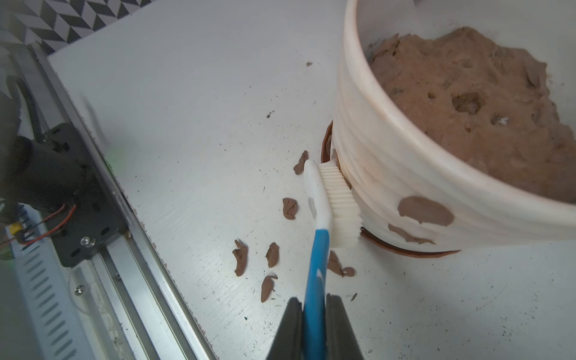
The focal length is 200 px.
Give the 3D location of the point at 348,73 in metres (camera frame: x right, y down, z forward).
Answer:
(0.025, -0.052, 0.100)

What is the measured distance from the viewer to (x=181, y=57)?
0.33 meters

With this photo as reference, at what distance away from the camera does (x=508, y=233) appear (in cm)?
9.2

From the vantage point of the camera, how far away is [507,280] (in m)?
0.22

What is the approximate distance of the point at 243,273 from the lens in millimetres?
225

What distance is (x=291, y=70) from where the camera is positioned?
31.8 centimetres

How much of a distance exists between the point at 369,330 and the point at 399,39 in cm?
25.8

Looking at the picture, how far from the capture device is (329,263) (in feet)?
0.74

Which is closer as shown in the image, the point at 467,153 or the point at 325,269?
the point at 325,269

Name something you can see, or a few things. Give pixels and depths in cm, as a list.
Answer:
- ceramic pot [389,175]: 10.6 cm
- white-headed brush [321,243]: 9.9 cm

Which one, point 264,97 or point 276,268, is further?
point 264,97

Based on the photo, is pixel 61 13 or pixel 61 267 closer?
pixel 61 267

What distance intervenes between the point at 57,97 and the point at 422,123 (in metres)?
0.49

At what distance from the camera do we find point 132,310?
21.4cm

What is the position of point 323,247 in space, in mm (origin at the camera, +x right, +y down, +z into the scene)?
(13, 28, 98)

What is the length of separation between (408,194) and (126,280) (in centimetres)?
29.1

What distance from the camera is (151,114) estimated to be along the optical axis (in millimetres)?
296

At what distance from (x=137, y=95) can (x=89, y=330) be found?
0.29 metres
